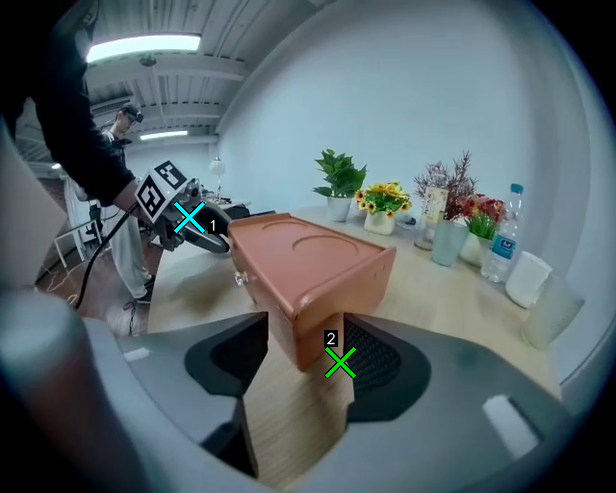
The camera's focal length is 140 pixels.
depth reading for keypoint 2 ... 11.5 cm
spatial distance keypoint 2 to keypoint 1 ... 29.4 cm
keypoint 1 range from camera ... 20.3 cm
